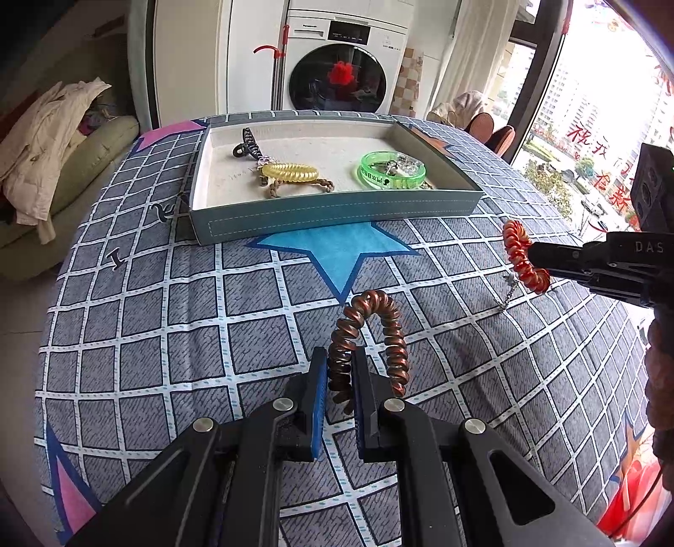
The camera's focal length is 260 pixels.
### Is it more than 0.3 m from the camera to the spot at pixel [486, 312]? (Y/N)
N

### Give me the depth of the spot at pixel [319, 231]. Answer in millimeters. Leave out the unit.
215

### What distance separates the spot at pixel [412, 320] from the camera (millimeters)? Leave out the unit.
175

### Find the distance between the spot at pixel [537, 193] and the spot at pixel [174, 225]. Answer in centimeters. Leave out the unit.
61.7

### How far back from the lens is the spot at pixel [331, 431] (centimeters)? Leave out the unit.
12.5

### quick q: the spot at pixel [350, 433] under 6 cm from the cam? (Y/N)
N

